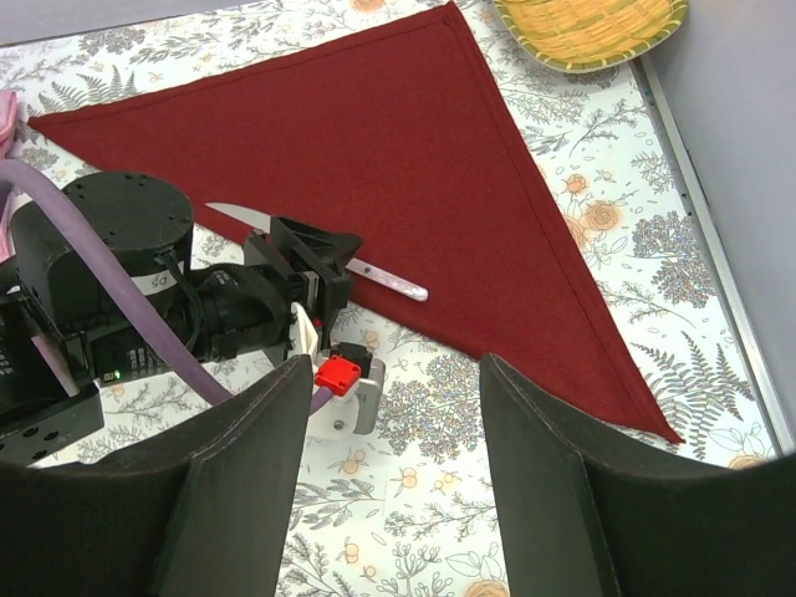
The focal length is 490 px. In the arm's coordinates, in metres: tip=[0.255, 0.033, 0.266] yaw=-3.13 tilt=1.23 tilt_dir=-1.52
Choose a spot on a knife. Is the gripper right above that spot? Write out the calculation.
Knife: at (250, 217)
Spot straight below the gripper: (430, 441)
Offset right in the picture ≈ -0.167 m
Offset up in the picture ≈ 0.206 m
Picture right, in the arm's axes = (cos(yaw), sin(yaw)) = (cos(-3.13), sin(-3.13)) = (-1.000, -0.012)
Picture up, in the arm's axes = (-sin(yaw), cos(yaw)) = (0.012, -1.000)
Move = offset right * picture right + offset up * picture up = -0.167 * (-1.000, -0.012) + 0.206 * (0.012, -1.000) = (0.169, -0.204) m
Goal = tip + move = (0.255, 0.033) + (0.169, -0.204) = (0.424, -0.171) m
Length of the move = sqrt(0.169^2 + (-0.204)^2) = 0.265 m
Lined up (within 0.02 m)? 0.265 >= 0.02, so no
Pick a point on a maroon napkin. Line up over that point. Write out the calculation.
Maroon napkin: at (377, 133)
Spot straight below the gripper: (430, 441)
Offset right in the picture ≈ -0.047 m
Offset up in the picture ≈ 0.295 m
Picture right, in the arm's axes = (cos(yaw), sin(yaw)) = (cos(-3.13), sin(-3.13)) = (-1.000, -0.012)
Picture up, in the arm's axes = (-sin(yaw), cos(yaw)) = (0.012, -1.000)
Move = offset right * picture right + offset up * picture up = -0.047 * (-1.000, -0.012) + 0.295 * (0.012, -1.000) = (0.051, -0.294) m
Goal = tip + move = (0.255, 0.033) + (0.051, -0.294) = (0.306, -0.261) m
Length of the move = sqrt(0.051^2 + (-0.294)^2) = 0.298 m
Lined up before moving (within 0.02 m)? 0.298 >= 0.02, so no
